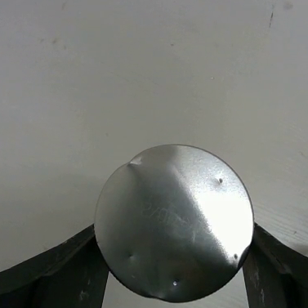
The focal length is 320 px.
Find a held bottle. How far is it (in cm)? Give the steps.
Location: (173, 212)
Edge pixels: (109, 267), (240, 180)
Size in pixels = sqrt((240 - 109)^2 + (267 - 180)^2) = 157 px
True size: about 5.5 cm
Distance from the camera = focal length * true size / size in pixels = 320 * 5.5 / 157 = 11.2 cm
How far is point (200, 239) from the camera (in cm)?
10.9
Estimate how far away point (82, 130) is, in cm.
26.7
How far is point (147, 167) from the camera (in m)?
0.114
